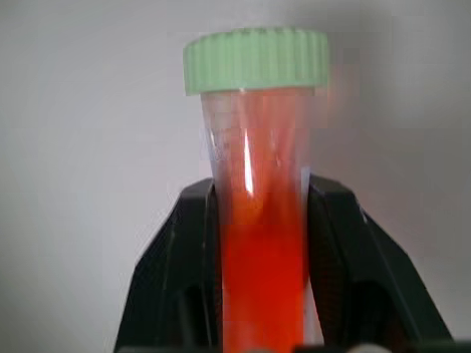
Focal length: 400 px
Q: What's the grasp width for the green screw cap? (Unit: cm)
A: 1.3 cm.
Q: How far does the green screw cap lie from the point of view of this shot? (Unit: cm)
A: 8.1 cm.
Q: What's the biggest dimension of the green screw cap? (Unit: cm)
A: 3.2 cm.
